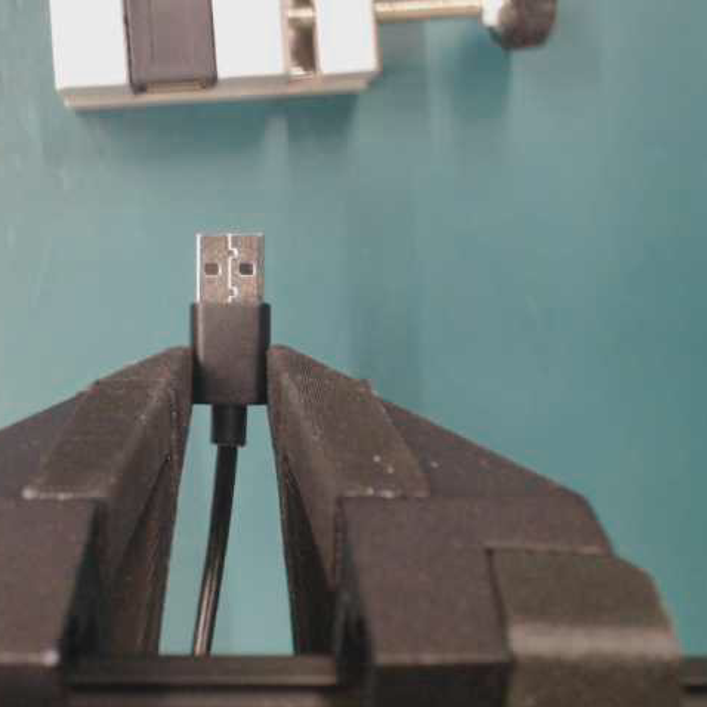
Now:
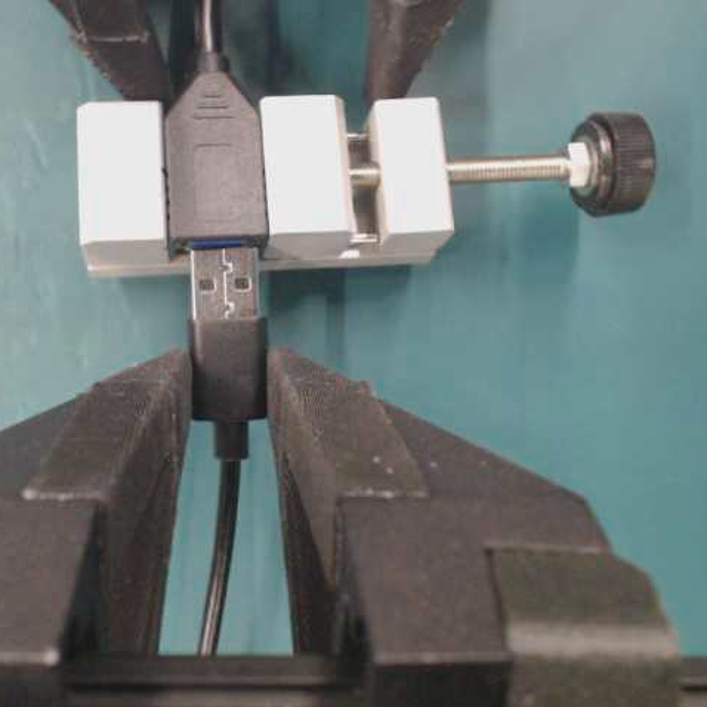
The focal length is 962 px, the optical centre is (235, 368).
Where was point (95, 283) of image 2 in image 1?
[70, 114]
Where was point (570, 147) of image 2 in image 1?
out of view
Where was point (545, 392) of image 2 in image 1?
[467, 214]
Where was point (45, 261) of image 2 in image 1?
[26, 94]
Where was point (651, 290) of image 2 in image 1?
[563, 124]
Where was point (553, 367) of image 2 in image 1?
[475, 192]
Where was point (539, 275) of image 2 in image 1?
[462, 110]
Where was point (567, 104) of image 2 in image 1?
out of view
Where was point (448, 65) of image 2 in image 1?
out of view
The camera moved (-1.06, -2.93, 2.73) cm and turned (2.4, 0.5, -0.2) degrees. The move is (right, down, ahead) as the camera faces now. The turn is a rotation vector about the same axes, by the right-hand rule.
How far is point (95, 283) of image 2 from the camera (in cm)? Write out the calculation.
Same point in image 1: (70, 114)
Lens distortion: small
Without the rotation = (70, 114) rotated by (-2.4, -0.5, 0.2) degrees = (64, 156)
Shift in y = 156 - 283 = -127 px
Pixels from centre = 156 - 368 = -212 px
Depth = (focal length * move down - pixels from centre * move ahead) / shift = (962 * (-2.93) - (-212) * 2.73) / (-127) = (-2818.66 - (-578.76)) / (-127) = -2239.9 / (-127) = 17.6 cm
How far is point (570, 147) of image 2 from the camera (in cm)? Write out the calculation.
Same point in image 1: out of view, so can't triangulate
Depth ~ 17.1 cm
